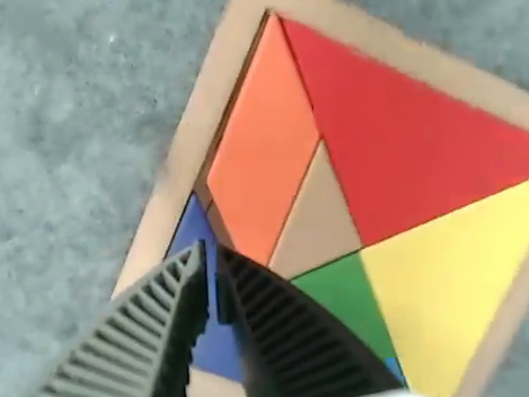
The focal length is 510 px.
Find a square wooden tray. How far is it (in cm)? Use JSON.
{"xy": [429, 67], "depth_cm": 15.2}
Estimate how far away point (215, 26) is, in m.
0.15
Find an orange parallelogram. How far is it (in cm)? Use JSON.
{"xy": [265, 156], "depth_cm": 15.0}
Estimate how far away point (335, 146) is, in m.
0.15
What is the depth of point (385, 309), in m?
0.16
